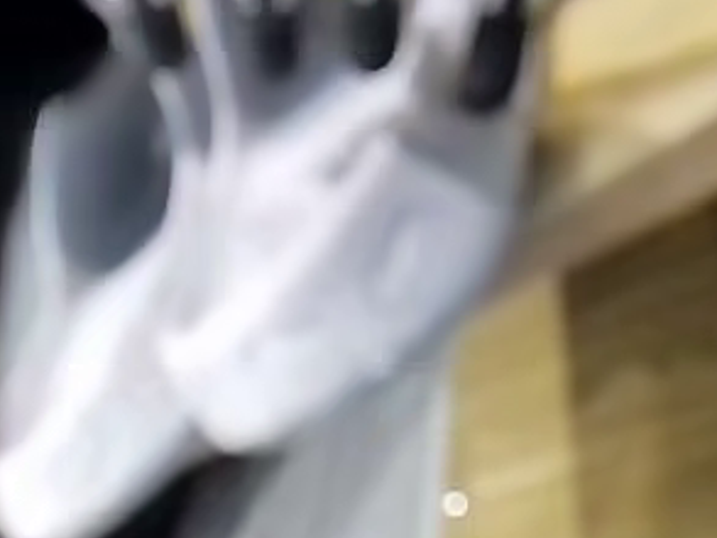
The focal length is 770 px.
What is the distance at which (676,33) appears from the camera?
0.190 metres

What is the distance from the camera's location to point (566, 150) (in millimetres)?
194

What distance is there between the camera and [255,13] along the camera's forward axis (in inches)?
6.68

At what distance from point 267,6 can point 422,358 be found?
89 millimetres

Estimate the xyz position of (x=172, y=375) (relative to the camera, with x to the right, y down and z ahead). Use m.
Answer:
(-0.046, 0.026, 0.192)

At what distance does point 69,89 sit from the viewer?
0.075m

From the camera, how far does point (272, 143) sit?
0.593ft

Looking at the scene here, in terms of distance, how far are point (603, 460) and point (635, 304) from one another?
88 millimetres

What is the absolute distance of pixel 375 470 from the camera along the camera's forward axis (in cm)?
67.0

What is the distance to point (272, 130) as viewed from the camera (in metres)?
0.182

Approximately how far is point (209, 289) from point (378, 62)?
0.067m

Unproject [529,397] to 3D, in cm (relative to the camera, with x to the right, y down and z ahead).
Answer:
(9.7, 7.2, 45.1)

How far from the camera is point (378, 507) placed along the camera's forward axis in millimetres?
648

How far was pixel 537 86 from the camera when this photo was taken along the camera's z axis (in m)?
0.177

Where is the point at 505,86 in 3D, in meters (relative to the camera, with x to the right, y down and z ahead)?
(0.032, -0.040, 0.167)
